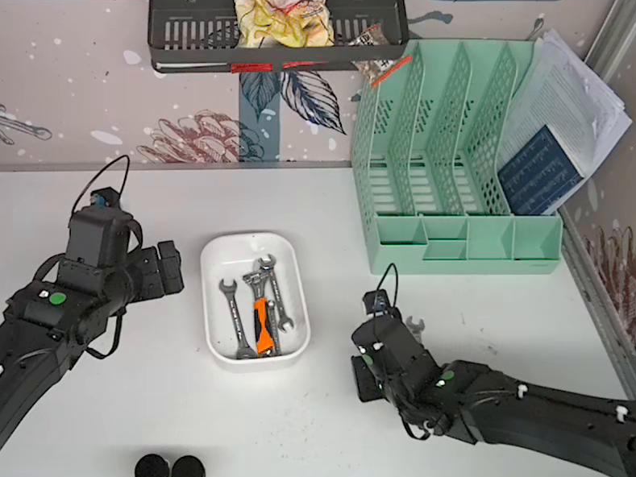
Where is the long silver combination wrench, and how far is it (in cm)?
(245, 350), 96.0 cm
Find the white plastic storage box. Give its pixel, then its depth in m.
(227, 255), 1.062 m
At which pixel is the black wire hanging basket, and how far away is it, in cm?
(192, 28), 96.4 cm
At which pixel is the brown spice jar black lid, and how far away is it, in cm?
(152, 471), 75.0 cm
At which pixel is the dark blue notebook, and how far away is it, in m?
(541, 171), 1.041 m
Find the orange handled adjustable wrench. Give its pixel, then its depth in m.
(263, 322), 0.979 m
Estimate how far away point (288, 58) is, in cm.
91.0
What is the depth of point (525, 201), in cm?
106.3
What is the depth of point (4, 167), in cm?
126.5
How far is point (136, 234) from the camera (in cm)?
64.3
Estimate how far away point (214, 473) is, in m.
0.844
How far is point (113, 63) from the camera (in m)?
1.113
